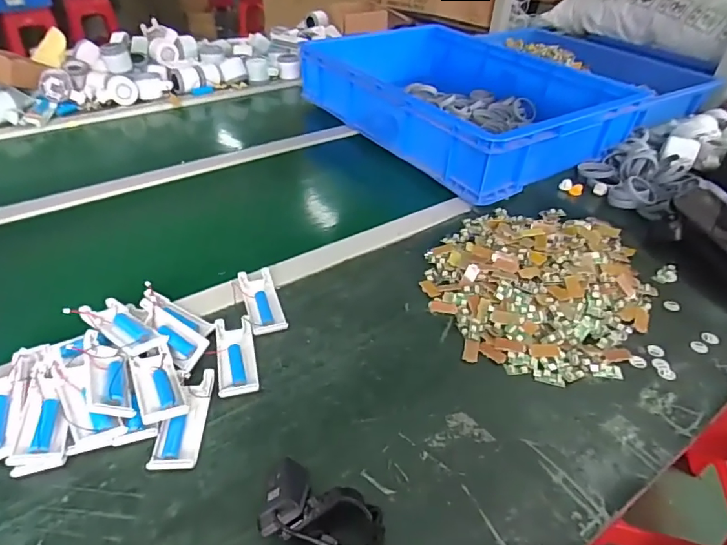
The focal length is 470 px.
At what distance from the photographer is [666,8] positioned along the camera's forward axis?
1.170 metres

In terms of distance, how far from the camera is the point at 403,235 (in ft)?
2.258

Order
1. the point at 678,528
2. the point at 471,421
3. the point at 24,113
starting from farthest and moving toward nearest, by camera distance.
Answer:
the point at 678,528 > the point at 24,113 > the point at 471,421

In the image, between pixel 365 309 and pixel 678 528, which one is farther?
pixel 678 528

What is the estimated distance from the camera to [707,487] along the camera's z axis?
1.118 metres

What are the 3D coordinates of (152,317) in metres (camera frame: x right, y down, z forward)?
(-0.234, 0.050, 0.515)

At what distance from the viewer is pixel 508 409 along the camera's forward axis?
1.554 feet

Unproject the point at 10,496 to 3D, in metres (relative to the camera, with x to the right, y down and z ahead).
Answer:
(-0.291, 0.186, 0.381)

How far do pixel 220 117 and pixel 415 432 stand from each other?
987mm

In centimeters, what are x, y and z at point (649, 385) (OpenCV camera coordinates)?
(29.7, 11.7, 49.6)

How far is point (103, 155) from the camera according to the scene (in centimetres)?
106.7

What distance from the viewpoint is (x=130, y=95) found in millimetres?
1015

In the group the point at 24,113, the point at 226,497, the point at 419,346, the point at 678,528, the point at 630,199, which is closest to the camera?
the point at 226,497

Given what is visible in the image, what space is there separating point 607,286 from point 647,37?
0.969 metres

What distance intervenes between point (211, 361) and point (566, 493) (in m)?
0.357

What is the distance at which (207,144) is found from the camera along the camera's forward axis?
123.3 cm

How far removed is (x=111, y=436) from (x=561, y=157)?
0.797 meters

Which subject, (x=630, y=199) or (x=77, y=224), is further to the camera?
(x=77, y=224)

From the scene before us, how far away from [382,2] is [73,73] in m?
0.892

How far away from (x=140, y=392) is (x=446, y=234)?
453mm

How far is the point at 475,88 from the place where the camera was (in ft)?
3.650

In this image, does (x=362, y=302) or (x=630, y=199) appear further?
(x=630, y=199)

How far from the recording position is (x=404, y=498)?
15.72 inches
